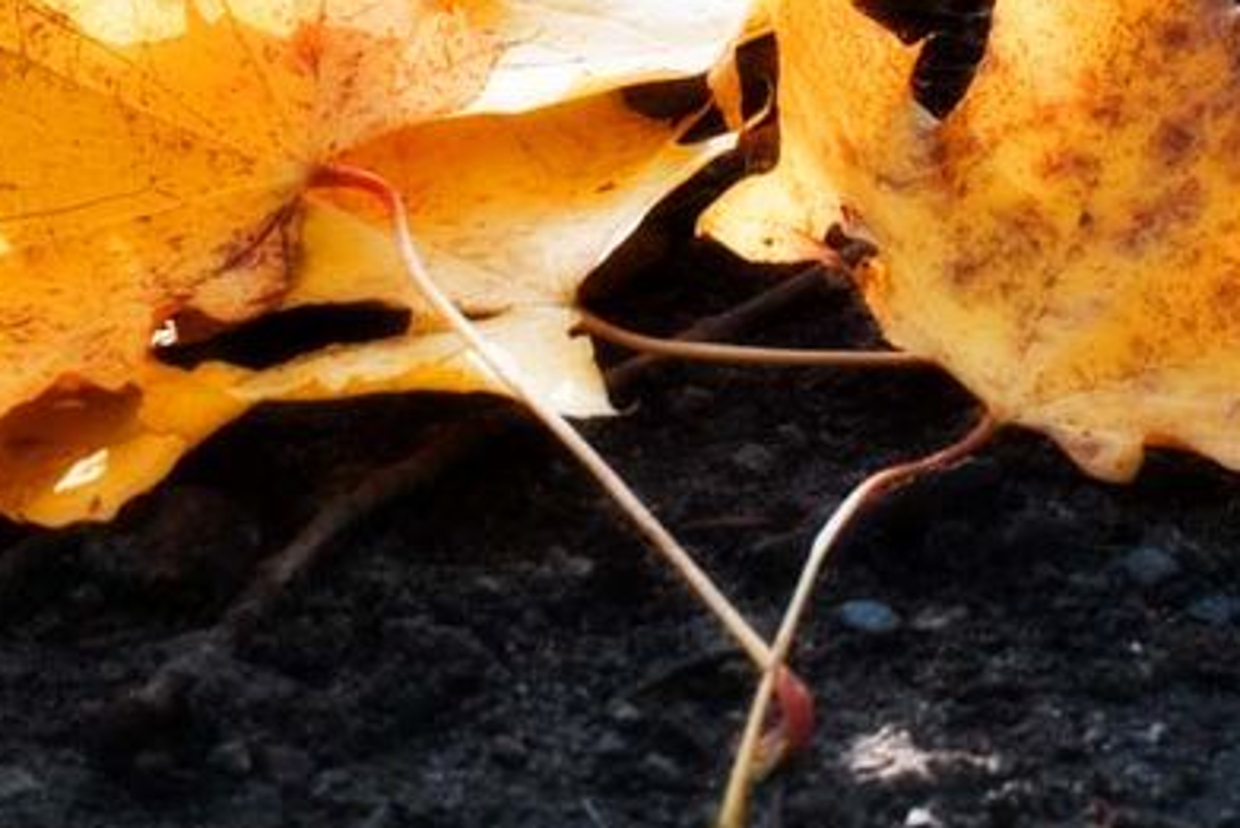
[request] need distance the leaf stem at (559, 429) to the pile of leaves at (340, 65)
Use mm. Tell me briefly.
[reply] I get 75 millimetres.
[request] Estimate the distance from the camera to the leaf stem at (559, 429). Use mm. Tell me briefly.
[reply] I'd say 622 millimetres.
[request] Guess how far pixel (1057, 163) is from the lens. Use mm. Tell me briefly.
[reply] Looks like 660 millimetres.
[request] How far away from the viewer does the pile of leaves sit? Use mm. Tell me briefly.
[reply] Estimated at 671 millimetres.
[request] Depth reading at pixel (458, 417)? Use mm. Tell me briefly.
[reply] Looks like 678 millimetres.
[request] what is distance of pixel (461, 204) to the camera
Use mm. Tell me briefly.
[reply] 682 millimetres or so.
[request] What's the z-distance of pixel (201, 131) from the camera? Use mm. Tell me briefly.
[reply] Pixel (201, 131) sits about 662 millimetres away.
